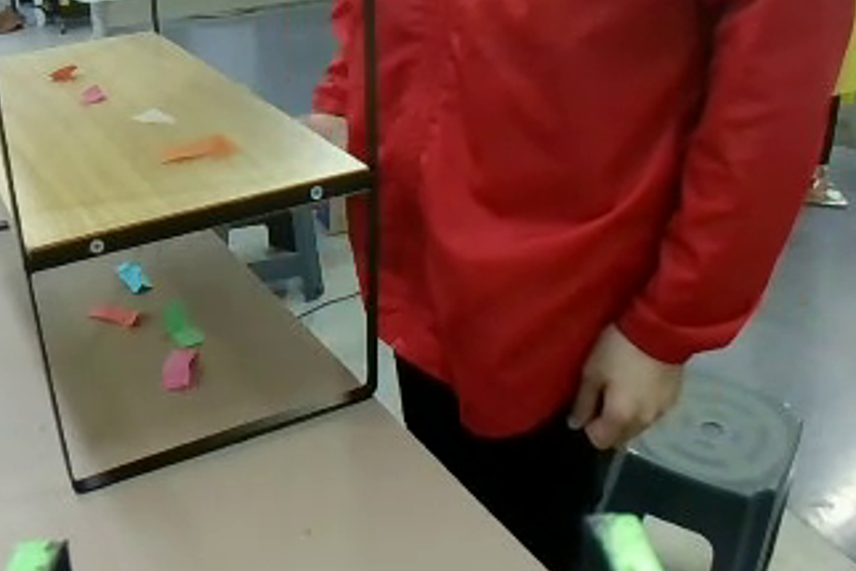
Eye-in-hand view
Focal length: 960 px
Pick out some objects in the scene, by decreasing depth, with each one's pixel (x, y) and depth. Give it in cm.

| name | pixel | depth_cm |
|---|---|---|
| red paper scrap | [179, 370] | 65.6 |
| red paper scrap | [211, 147] | 58.6 |

